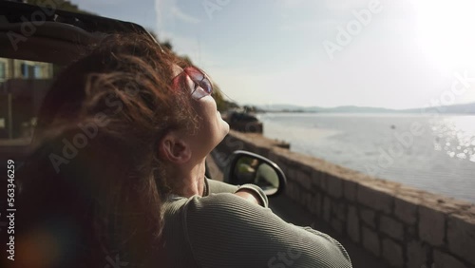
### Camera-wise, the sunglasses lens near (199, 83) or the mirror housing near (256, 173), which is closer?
The sunglasses lens.

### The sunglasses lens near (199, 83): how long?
Roughly 0.06 metres.

